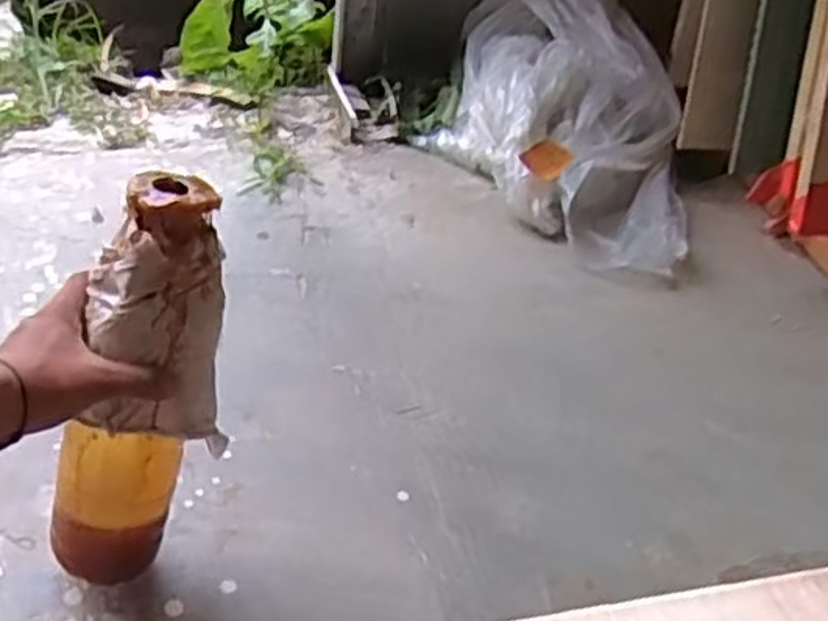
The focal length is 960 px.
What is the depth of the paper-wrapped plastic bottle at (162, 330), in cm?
66.2
